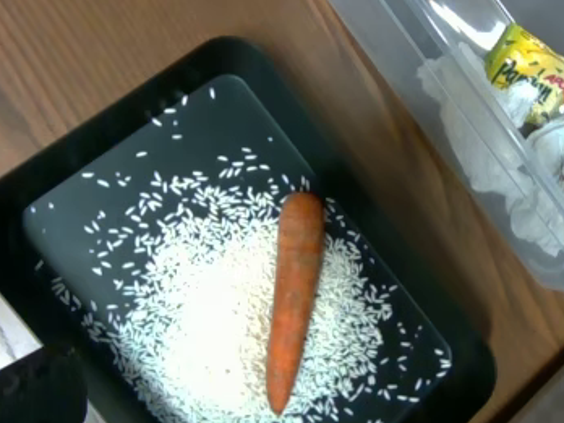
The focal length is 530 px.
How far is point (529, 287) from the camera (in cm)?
37.5
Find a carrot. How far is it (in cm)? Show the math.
Pixel: (299, 260)
Opposite edges: (286, 405), (304, 193)
Span in pixels = sqrt((304 - 286)**2 + (405 - 193)**2) = 213 px
True span ~ 12.6 cm
Distance = focal length * true span / span in pixels = 530 * 12.6 / 213 = 31.4 cm
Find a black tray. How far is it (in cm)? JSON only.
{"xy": [226, 65], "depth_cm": 33.4}
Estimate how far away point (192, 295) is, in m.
0.32
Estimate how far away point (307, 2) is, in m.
0.36
